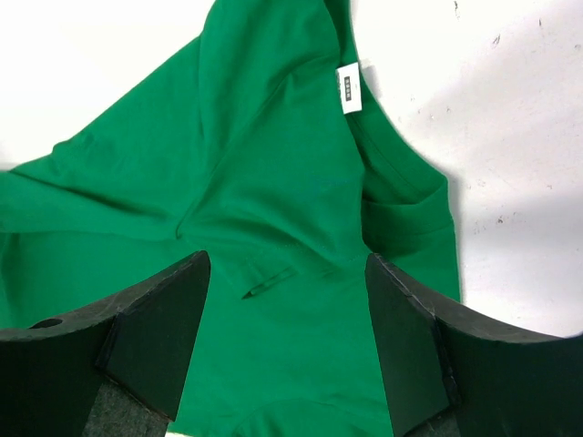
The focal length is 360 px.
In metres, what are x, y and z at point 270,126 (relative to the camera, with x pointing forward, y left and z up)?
(0.259, 0.021, 0.066)

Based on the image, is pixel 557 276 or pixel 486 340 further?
pixel 557 276

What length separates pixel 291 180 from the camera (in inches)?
10.10

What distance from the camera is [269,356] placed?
0.289m

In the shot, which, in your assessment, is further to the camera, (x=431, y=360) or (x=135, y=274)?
(x=135, y=274)

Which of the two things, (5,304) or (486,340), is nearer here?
(486,340)

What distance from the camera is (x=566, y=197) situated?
0.189m

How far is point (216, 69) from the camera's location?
26.8 centimetres

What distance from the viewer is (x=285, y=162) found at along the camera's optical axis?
25.7 centimetres

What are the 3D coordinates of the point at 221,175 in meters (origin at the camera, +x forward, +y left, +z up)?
(0.285, 0.061, 0.033)

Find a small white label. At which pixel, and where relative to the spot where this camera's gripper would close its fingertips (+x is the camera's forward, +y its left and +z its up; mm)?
[349, 88], offset (77, -37, 99)

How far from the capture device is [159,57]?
30.9cm

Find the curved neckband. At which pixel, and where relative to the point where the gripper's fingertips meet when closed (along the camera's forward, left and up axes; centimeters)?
(396, 177), offset (7.6, -6.7, 4.3)

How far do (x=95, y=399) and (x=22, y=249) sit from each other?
490 millimetres

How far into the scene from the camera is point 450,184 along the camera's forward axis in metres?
0.214

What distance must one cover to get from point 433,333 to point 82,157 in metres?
0.396

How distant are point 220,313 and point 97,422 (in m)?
0.239

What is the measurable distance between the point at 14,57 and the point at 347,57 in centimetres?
42.0

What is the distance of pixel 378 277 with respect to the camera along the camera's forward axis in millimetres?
124
